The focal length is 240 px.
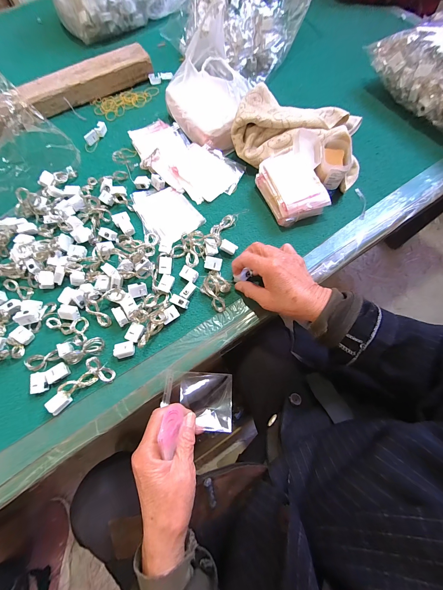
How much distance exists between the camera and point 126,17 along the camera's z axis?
624 millimetres

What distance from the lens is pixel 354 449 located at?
0.218 metres

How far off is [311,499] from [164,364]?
0.228 m

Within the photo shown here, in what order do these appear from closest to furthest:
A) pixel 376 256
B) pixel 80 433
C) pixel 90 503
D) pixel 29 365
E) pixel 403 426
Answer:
1. pixel 403 426
2. pixel 80 433
3. pixel 29 365
4. pixel 90 503
5. pixel 376 256

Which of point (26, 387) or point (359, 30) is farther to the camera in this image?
point (359, 30)

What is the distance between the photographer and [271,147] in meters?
0.426

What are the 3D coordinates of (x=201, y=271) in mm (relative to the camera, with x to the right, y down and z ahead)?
(-34, -38, 395)

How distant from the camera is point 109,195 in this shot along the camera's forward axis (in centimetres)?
44.2

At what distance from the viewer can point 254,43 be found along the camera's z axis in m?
0.538

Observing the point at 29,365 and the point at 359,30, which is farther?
the point at 359,30

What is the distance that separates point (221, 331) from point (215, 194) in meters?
0.255

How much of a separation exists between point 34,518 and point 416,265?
1.625 meters

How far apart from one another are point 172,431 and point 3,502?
0.277m

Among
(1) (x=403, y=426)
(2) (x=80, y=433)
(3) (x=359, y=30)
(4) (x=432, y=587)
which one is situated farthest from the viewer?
(3) (x=359, y=30)

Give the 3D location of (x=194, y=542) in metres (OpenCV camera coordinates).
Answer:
(-0.028, 0.254, 0.245)

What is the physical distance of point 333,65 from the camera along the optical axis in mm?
562

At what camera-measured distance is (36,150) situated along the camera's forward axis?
1.611ft

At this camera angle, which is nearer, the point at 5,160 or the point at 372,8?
the point at 5,160

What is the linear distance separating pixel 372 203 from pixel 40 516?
47.78 inches

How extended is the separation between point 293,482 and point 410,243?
1.195 metres

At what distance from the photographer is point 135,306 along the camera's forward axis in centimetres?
36.4

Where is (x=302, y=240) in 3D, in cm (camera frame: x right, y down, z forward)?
(13.9, -9.3, 40.9)

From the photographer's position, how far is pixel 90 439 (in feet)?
1.056
